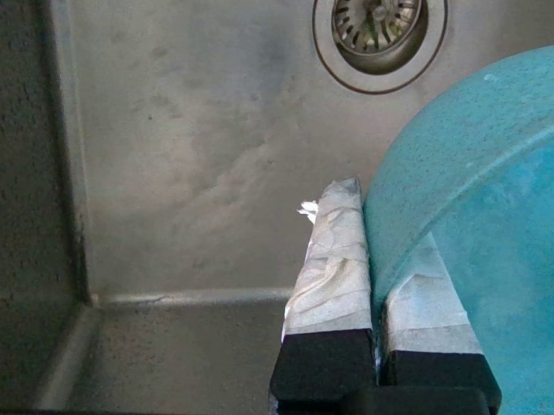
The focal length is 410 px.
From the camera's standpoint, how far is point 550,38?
356 mm

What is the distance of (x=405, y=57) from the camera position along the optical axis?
0.350m

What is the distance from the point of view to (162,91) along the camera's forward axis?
324mm

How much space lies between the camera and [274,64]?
1.090 feet

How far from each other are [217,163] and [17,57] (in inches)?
5.92

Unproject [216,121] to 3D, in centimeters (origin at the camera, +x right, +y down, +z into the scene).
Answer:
(-4.8, -7.0, 34.1)

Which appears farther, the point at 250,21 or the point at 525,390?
the point at 250,21

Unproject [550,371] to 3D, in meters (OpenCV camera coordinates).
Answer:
(0.117, 0.071, 0.161)

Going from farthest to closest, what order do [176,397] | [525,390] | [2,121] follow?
[176,397], [2,121], [525,390]

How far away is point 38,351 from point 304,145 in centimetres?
25.2

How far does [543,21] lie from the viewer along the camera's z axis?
349 mm

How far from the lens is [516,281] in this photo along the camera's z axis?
171 mm

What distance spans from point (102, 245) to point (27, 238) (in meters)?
0.090

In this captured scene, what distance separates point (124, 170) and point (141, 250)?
0.074m

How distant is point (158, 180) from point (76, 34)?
117 mm

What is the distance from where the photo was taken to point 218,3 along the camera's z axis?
307 millimetres

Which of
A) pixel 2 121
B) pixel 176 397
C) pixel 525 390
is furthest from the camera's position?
pixel 176 397

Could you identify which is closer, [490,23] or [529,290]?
[529,290]

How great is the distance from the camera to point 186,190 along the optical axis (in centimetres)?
35.9

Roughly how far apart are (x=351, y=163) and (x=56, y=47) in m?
0.243

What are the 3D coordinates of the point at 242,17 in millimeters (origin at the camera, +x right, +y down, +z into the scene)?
(-25, -143, 314)

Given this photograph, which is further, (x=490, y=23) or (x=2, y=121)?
(x=490, y=23)

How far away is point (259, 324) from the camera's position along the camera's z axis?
14.42 inches
